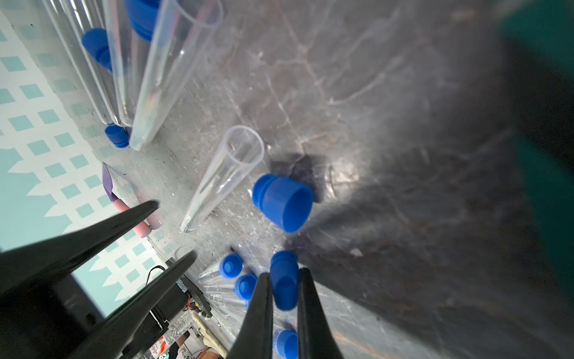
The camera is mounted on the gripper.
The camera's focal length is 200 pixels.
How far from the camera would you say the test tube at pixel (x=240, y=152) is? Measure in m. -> 0.088 m, roughly.
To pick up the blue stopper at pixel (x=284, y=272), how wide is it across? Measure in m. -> 0.011 m, roughly.
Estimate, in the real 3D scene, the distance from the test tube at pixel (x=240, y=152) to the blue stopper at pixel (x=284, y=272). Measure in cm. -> Roughly 5.2 cm in a straight line.
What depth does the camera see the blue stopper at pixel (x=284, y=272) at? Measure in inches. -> 3.4 in from the camera.
